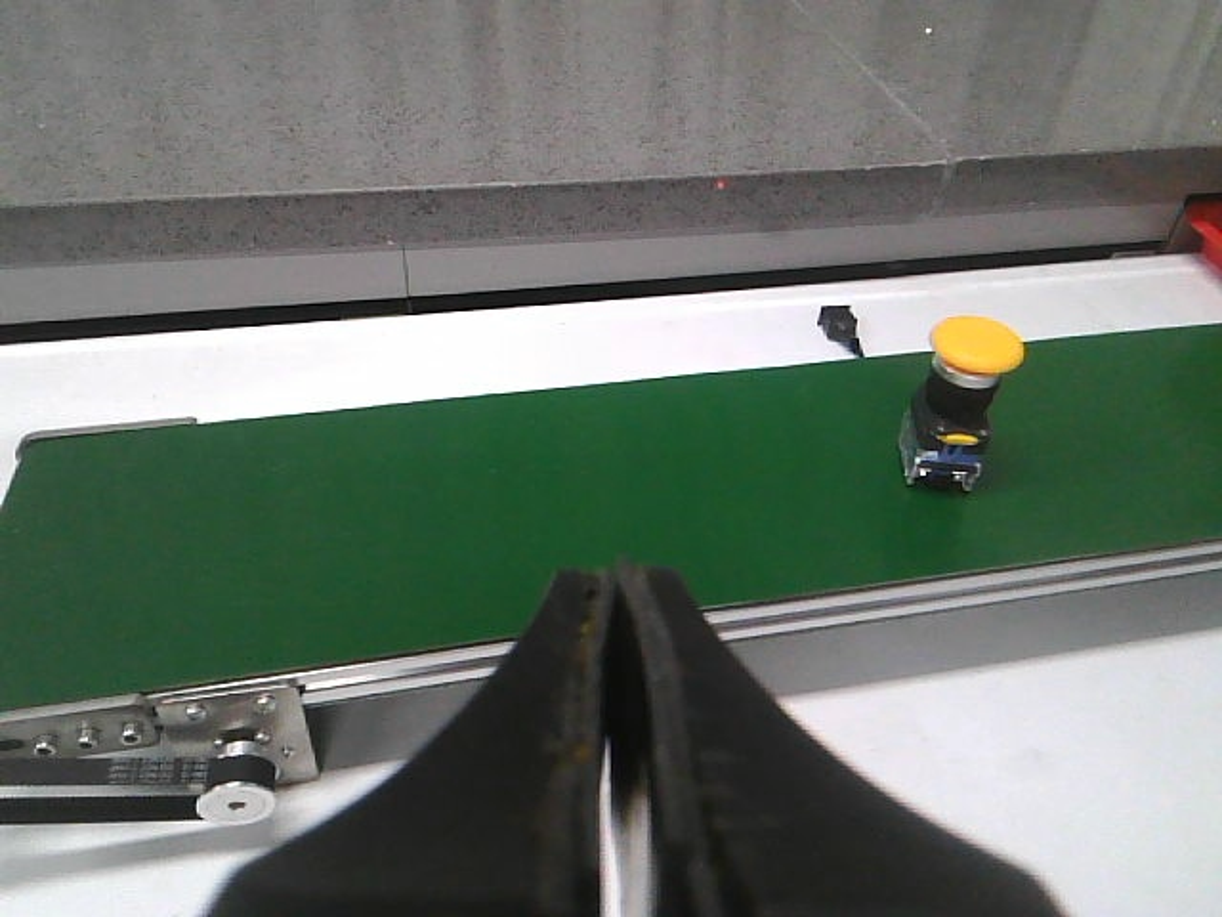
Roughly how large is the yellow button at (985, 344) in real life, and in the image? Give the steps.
Actual size ≈ 3.6 cm
Edges: (932, 344), (1022, 344)
Apparent size = 1022 − 932 = 90 px
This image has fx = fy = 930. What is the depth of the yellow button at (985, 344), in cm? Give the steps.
Depth = focal length × actual size / apparent size = 930 × 3.6 / 90 = 37.2 cm
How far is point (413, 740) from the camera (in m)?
0.398
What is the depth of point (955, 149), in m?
0.647
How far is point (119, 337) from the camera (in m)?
0.612
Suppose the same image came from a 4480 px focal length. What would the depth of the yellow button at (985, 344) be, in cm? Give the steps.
Depth = focal length × actual size / apparent size = 4480 × 3.6 / 90 = 179.2 cm
